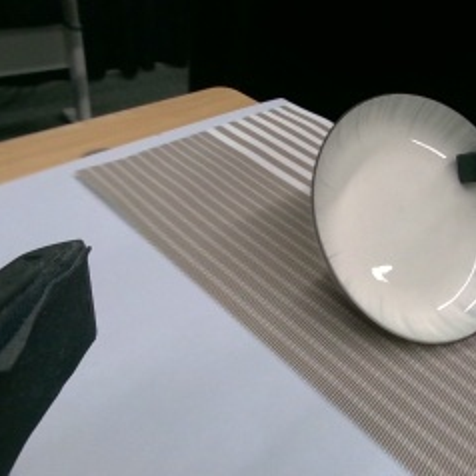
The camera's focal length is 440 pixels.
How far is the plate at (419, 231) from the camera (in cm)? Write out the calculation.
Real size ≈ 17.9 cm
Opposite edges: (360, 104), (473, 331)
Apparent size = √((473 - 360)² + (331 - 104)²) = 254 px
Depth = focal length × real size / apparent size = 440 × 17.9 / 254 = 31.0 cm
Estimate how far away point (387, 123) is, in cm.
32.7
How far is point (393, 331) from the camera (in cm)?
28.3
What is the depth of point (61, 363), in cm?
7.6
